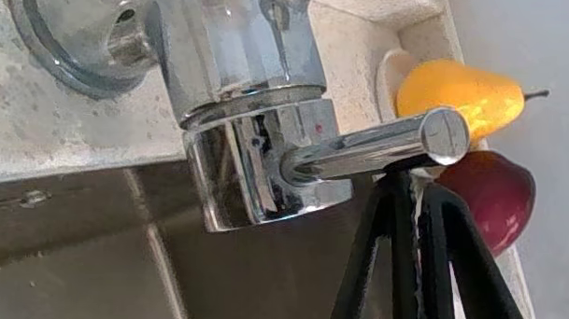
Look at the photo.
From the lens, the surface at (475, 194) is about 456 mm away.
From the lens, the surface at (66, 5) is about 211 mm away.
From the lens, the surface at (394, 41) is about 537 mm away.
